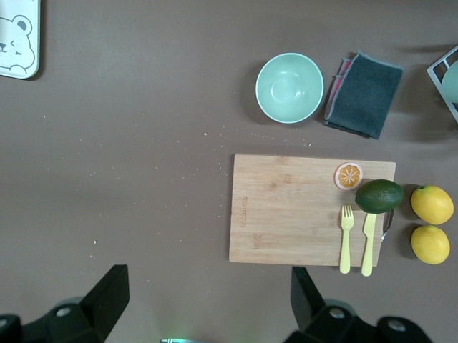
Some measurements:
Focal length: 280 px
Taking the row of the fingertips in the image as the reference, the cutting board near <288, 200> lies above it.
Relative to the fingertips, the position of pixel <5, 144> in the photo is higher.
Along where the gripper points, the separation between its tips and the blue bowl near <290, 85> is 0.38 metres.
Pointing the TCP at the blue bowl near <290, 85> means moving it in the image up.
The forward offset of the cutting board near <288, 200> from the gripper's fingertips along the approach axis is 0.40 metres.
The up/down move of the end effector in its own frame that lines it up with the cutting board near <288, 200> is 0.04 metres down.
